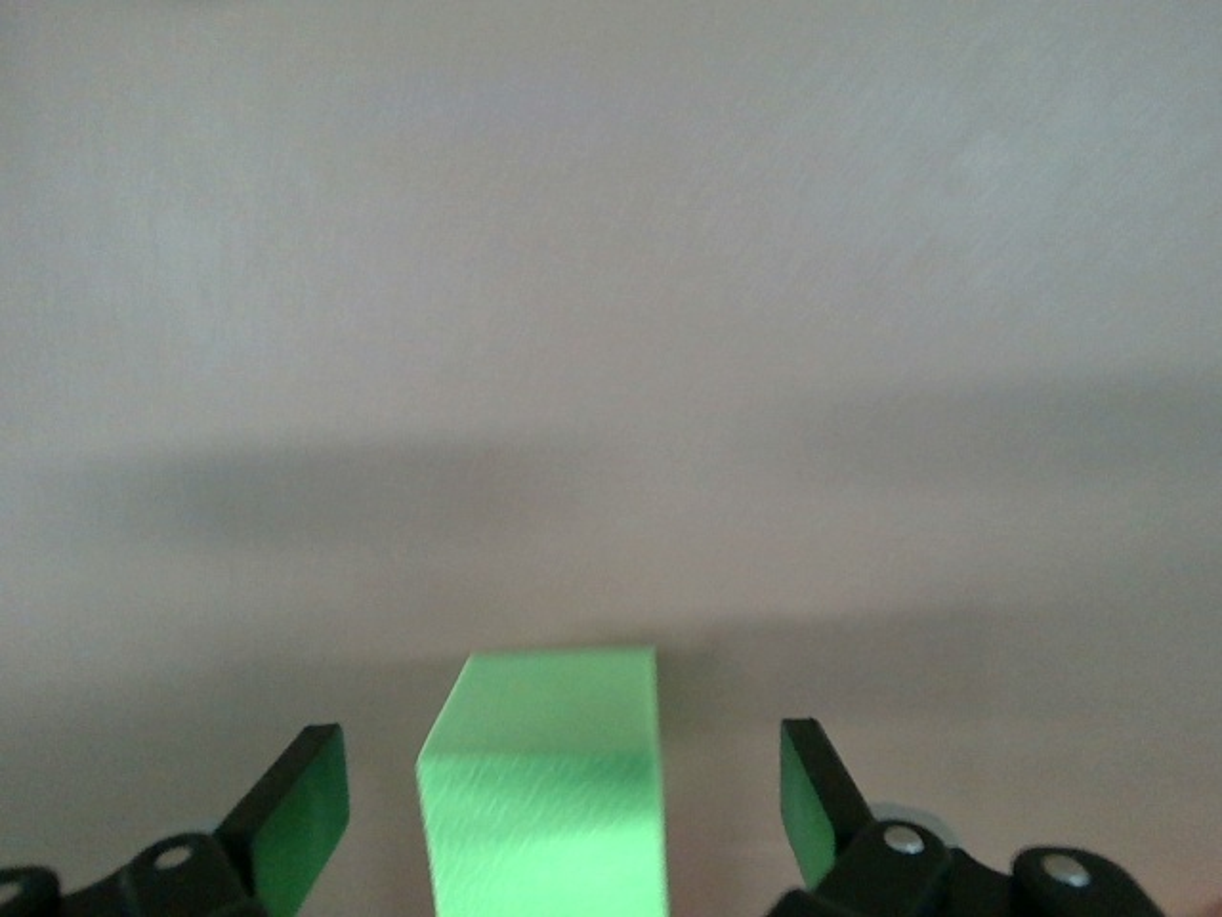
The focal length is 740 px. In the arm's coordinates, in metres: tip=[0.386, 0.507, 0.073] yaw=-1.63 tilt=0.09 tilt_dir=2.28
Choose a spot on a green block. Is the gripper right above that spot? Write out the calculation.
Green block: at (545, 765)
Going straight down, the gripper lands at: (593, 610)
Gap right in the image ≈ -0.005 m
Gap up in the image ≈ -0.011 m
Image right, in the arm's axes = (cos(yaw), sin(yaw)) = (cos(-1.63), sin(-1.63)) = (-0.059, -0.998)
Image up, in the arm's axes = (-sin(yaw), cos(yaw)) = (0.998, -0.059)
Move = gap right × image right + gap up × image up = -0.005 × (-0.059, -0.998) + (-0.011) × (0.998, -0.059) = (-0.011, 0.006) m
New position = tip + move = (0.386, 0.507) + (-0.011, 0.006) = (0.375, 0.513) m
Length of the move = √((-0.011)² + 0.006²) = 0.013 m
Lined up (within 0.02 m)? 0.013 < 0.02, so yes
